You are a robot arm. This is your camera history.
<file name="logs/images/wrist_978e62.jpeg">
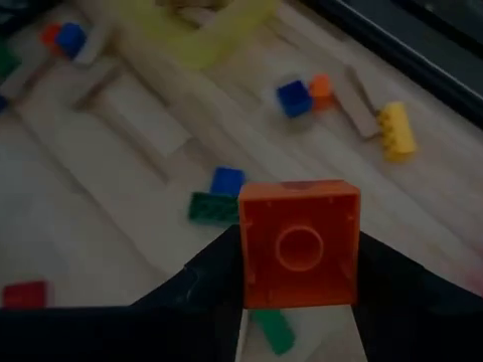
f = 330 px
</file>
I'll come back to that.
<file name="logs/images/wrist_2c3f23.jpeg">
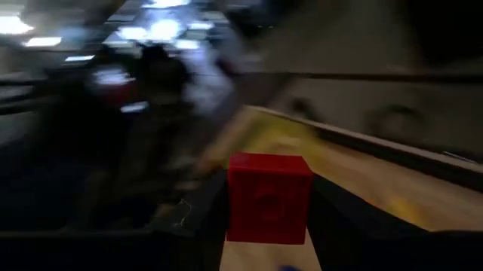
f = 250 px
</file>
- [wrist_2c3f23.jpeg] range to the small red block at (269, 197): 9.1 cm.
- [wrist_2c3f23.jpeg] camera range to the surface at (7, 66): 303.3 cm.
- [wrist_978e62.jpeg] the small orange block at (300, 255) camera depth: 8.3 cm.
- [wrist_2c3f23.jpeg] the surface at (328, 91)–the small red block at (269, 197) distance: 220.8 cm.
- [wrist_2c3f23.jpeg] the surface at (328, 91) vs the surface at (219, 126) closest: The surface at (328, 91).
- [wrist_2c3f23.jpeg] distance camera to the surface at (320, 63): 249.7 cm.
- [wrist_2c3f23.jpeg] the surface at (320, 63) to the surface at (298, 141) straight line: 213.1 cm.
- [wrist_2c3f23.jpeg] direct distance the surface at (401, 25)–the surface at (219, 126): 201.7 cm.
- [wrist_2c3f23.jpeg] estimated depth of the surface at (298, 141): 61.1 cm.
